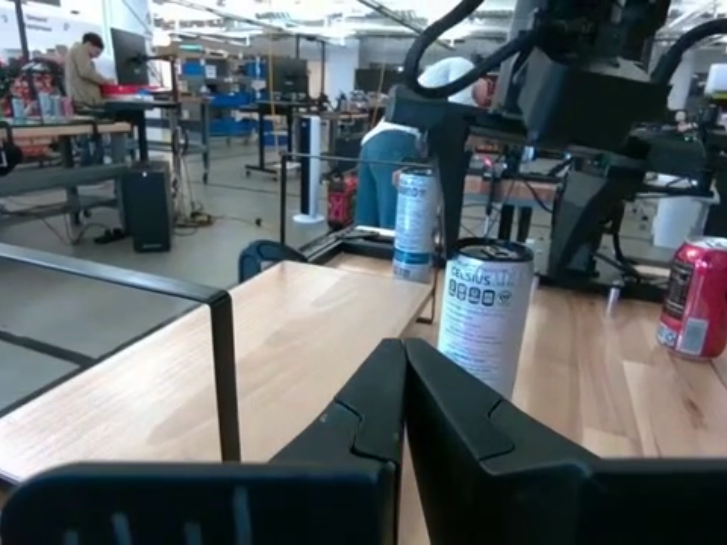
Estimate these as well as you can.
In terms of depth, which comes first from the camera: the point at 50,323 or the point at 194,35?
Options: the point at 194,35 | the point at 50,323
the point at 50,323
In terms of depth, which comes first from the camera: the point at 82,344 or the point at 162,194?
Options: the point at 82,344 | the point at 162,194
the point at 82,344
In terms of depth, which comes first from the camera: the point at 520,76 or the point at 724,229?
Options: the point at 520,76 | the point at 724,229
the point at 520,76
